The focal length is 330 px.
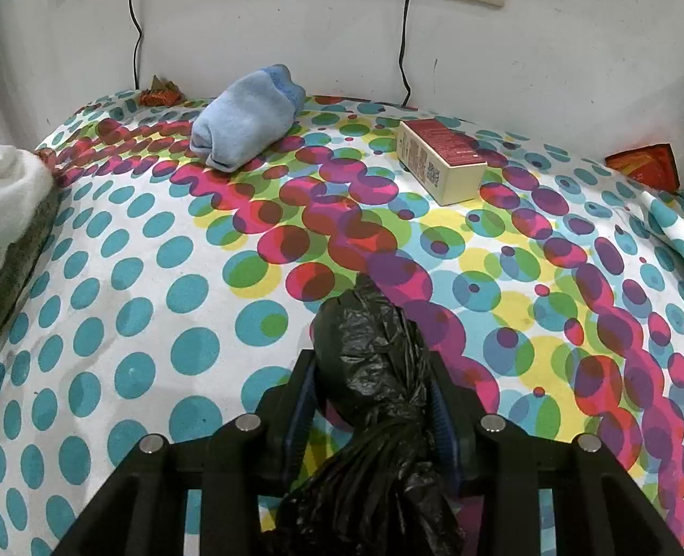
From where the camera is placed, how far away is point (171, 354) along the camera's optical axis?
0.133m

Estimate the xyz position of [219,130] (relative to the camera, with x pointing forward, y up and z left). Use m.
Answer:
(0.188, 0.094, 0.080)

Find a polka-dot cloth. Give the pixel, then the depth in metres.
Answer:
(158, 288), 0.157 metres

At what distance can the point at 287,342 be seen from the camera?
0.136m

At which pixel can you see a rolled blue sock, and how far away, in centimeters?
(245, 117), 19.0 centimeters

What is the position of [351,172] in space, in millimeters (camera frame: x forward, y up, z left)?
(211, 70, -6)

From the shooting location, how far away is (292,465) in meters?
0.074

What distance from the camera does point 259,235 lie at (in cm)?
17.7

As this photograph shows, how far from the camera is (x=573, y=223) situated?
17.5 centimetres

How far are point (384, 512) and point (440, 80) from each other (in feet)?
0.992

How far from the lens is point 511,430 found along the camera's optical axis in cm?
6.9

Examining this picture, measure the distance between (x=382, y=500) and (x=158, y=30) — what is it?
0.477m

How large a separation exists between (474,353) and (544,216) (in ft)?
0.374

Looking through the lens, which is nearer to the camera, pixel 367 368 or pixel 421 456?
pixel 421 456

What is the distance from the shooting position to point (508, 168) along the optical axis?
21.3 centimetres

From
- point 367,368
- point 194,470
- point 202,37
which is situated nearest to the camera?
point 194,470

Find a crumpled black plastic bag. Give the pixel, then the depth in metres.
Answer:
[368,362], 0.097 metres

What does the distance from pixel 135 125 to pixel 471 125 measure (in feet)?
1.196

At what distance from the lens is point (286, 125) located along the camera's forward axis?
22.4 centimetres

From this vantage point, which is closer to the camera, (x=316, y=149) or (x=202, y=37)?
(x=316, y=149)
